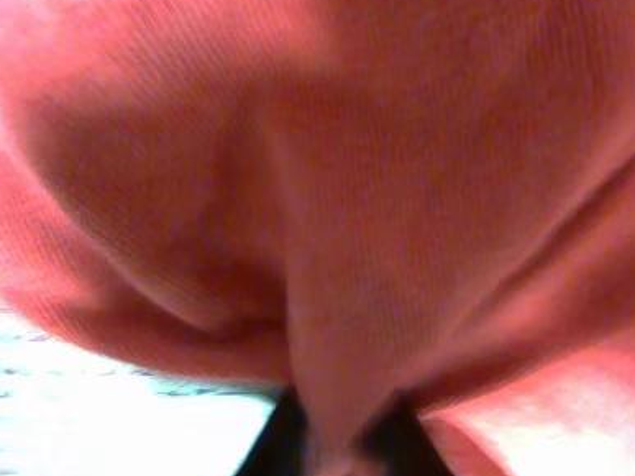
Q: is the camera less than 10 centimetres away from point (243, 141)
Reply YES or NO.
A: YES.
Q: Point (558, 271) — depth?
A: 8.8 centimetres.
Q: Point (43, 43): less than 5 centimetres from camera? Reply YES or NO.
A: NO.
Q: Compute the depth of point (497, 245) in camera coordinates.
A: It's 8.0 centimetres away.
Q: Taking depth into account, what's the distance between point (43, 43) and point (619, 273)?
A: Roughly 9.5 centimetres.
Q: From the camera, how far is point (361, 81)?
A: Somewhere near 7.3 centimetres.
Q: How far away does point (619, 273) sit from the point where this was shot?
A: 8.9 centimetres.
